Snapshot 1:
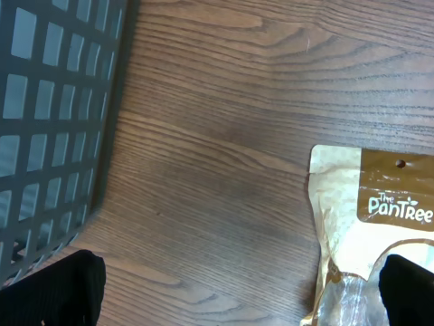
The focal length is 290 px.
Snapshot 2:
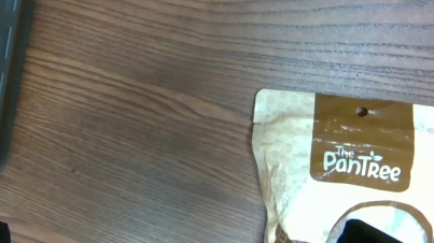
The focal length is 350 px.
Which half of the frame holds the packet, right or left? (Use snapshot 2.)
right
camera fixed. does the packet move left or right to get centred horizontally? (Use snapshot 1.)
left
